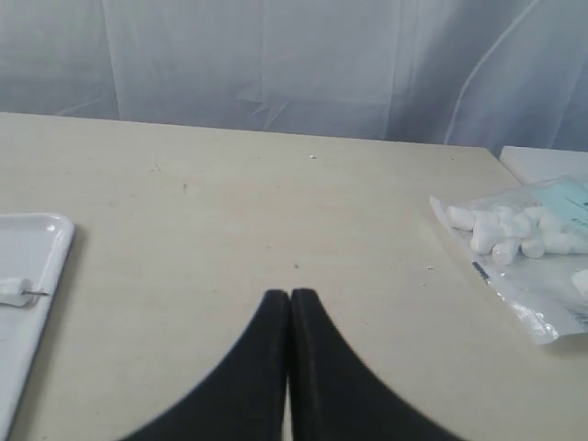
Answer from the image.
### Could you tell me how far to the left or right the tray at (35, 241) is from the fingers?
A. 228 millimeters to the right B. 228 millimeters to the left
B

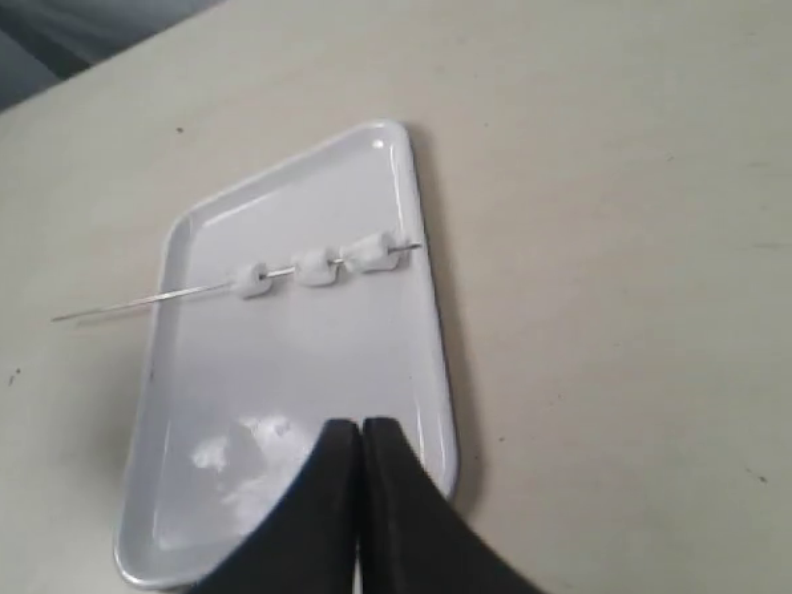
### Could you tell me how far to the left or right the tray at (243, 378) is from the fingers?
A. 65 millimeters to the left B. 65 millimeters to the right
A

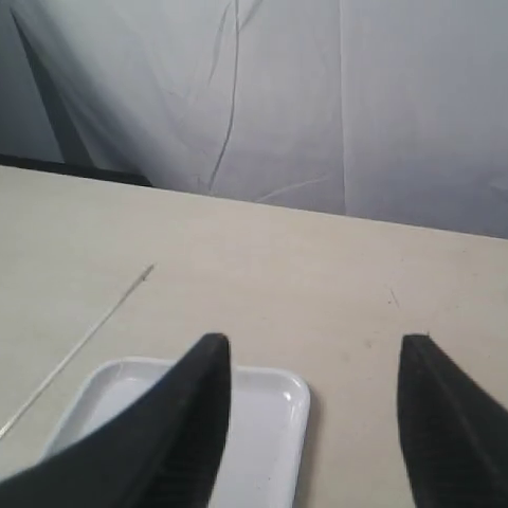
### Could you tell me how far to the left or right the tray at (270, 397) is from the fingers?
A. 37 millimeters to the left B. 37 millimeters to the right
A

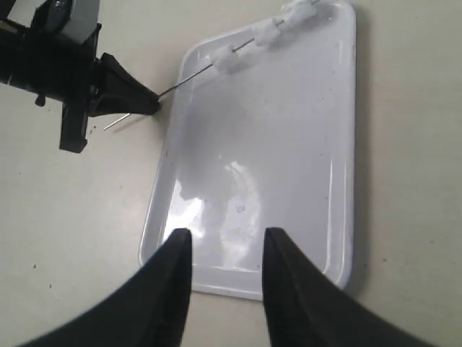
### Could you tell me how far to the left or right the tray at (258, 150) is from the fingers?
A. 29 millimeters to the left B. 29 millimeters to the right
B

